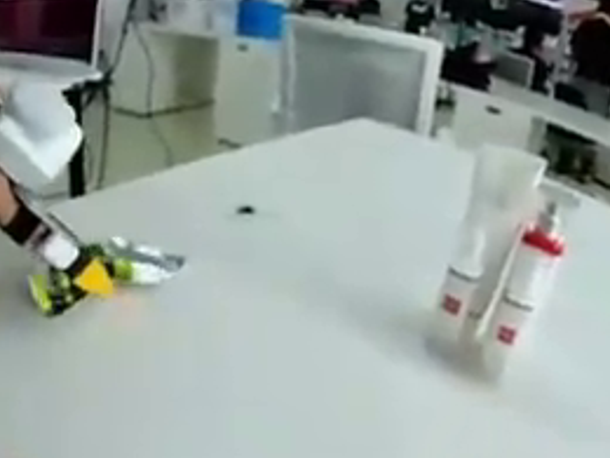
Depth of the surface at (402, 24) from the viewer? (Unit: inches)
213 in.

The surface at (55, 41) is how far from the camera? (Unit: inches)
About 28 in from the camera.

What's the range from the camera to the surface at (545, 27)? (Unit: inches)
Its depth is about 167 in.

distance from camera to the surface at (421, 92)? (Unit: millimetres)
I'd estimate 1260 mm.

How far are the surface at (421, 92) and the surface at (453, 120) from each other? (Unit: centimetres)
About 115 cm apart.

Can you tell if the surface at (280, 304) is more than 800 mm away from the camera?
No.

